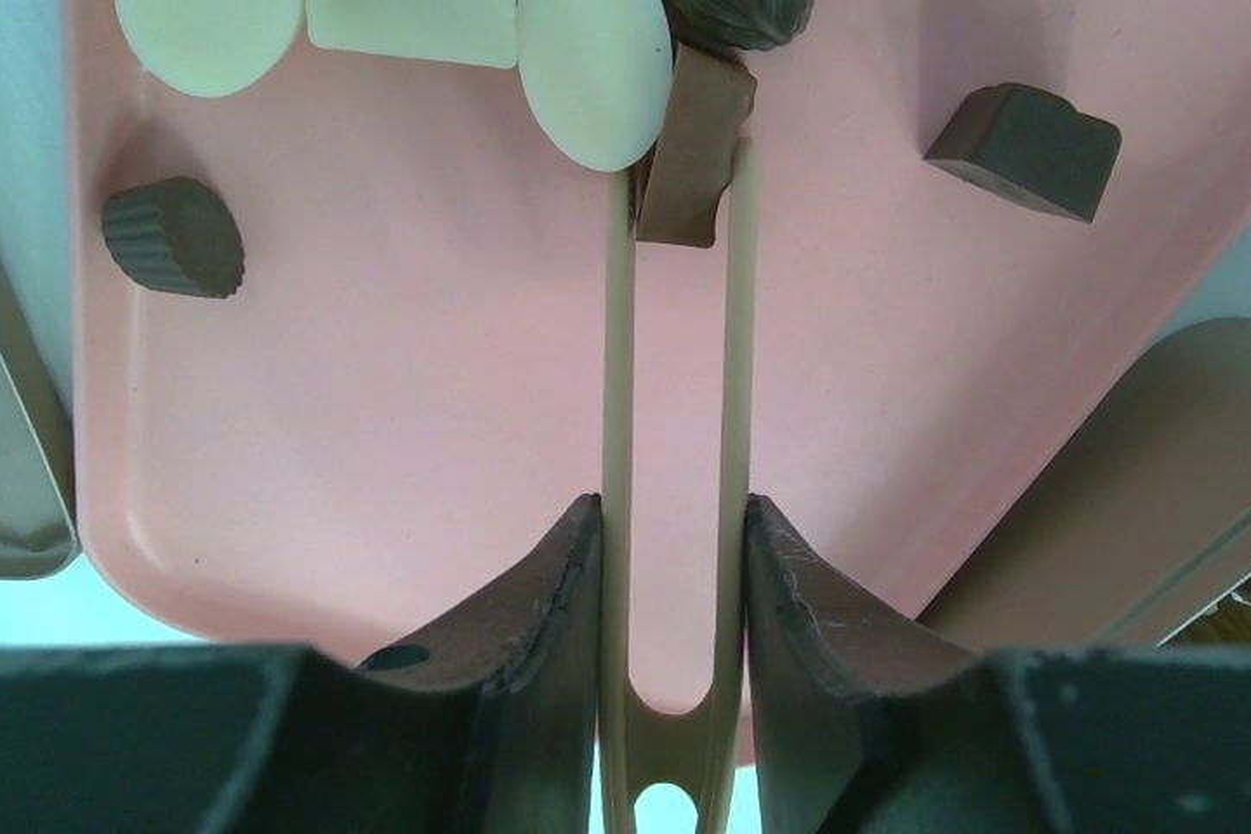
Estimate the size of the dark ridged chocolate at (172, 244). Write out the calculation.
Real size ≈ 2.3 cm
Endpoints: (172, 178), (172, 292)
Size in pixels = 292 - 178 = 114 px
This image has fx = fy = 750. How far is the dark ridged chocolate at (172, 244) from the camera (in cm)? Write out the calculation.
Distance from the camera = focal length · real size / size in pixels = 750 · 2.3 / 114 = 15.1 cm
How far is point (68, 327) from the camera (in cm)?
17.9
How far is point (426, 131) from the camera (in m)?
0.152
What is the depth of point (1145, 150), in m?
0.151
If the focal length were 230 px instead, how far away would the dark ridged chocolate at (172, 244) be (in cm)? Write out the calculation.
Distance from the camera = focal length · real size / size in pixels = 230 · 2.3 / 114 = 4.6 cm
